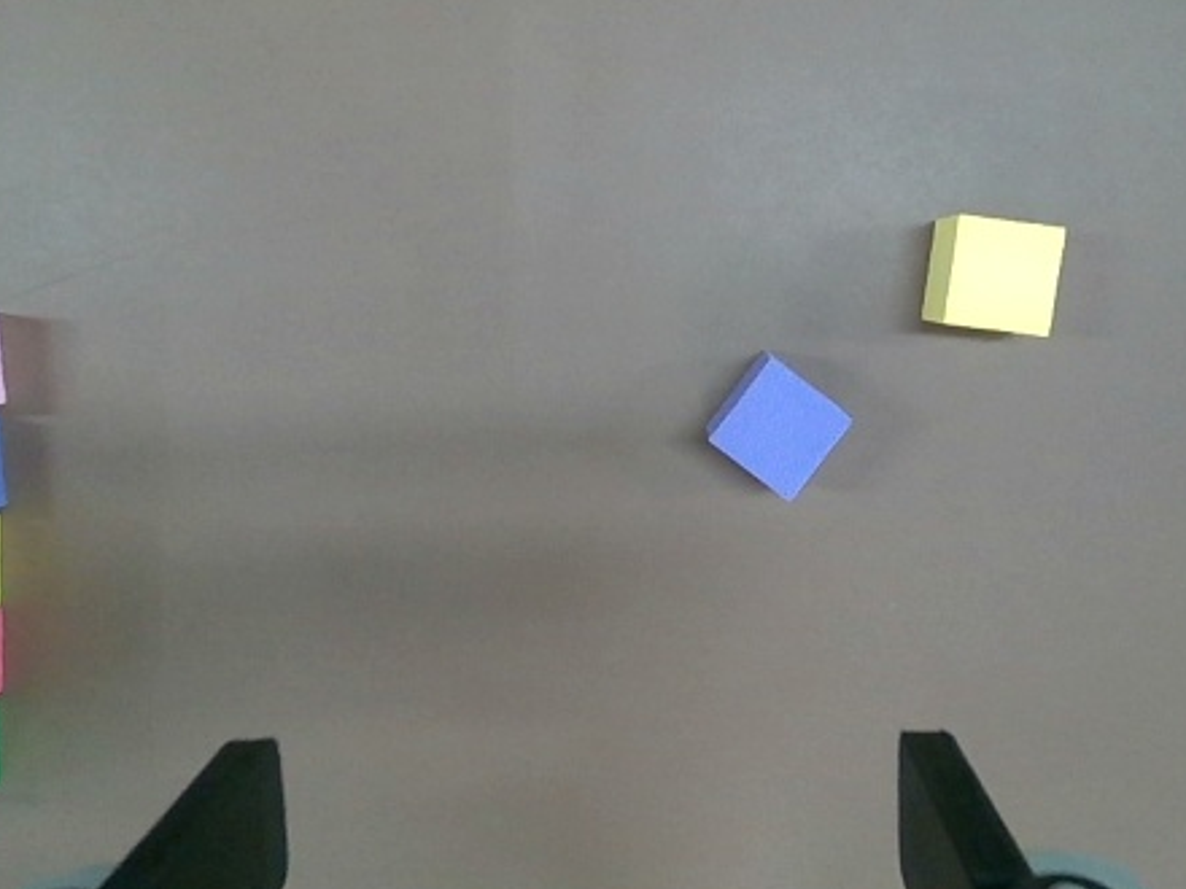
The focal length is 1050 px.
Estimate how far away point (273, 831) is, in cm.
15.4
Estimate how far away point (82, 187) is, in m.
0.655
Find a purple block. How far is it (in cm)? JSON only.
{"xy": [777, 424], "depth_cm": 59.5}
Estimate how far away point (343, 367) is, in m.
0.661
